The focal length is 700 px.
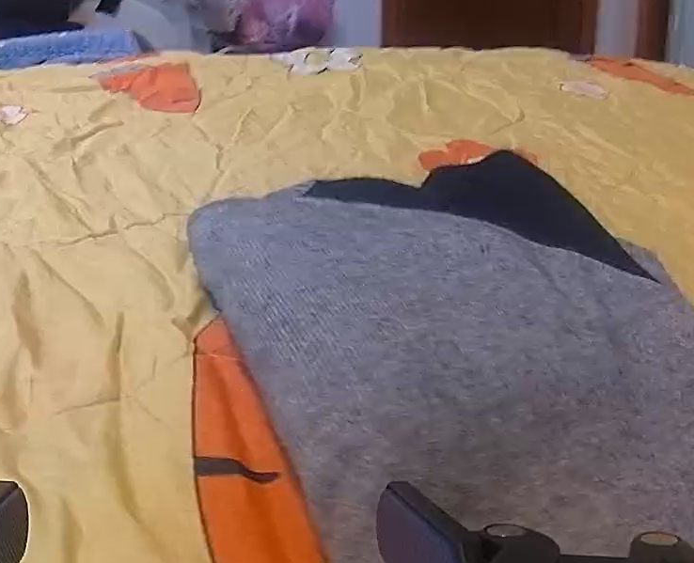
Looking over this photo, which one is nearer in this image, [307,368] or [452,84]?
[307,368]

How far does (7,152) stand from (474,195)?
1.139 feet

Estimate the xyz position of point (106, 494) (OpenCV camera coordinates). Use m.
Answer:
(-0.078, 0.071, 0.217)

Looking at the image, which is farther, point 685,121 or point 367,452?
point 685,121

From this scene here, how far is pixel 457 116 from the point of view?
59.7 centimetres

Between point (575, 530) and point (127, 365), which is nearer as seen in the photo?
point (575, 530)

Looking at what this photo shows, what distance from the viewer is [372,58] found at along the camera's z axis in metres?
0.747

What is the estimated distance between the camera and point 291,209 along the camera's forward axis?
1.028ft

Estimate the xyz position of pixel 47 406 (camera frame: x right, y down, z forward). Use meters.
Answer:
(-0.115, 0.048, 0.252)

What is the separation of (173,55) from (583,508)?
0.708 meters

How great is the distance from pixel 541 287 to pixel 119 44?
802mm

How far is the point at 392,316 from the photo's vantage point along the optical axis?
0.238m

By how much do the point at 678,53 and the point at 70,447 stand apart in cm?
160.0

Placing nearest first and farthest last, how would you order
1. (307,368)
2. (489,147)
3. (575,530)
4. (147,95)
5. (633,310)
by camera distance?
(575,530) < (307,368) < (633,310) < (489,147) < (147,95)

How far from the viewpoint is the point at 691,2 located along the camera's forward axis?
1.356m

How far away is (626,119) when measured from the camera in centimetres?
63.0

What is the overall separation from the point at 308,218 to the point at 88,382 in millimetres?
115

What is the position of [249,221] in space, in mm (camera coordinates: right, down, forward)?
(-42, -26, 302)

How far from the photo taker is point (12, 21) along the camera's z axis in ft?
4.788

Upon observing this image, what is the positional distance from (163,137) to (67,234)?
0.572 ft

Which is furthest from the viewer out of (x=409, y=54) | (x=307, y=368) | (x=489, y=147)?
(x=409, y=54)

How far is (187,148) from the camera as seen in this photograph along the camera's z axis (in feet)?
1.662

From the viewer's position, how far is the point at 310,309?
0.241 meters
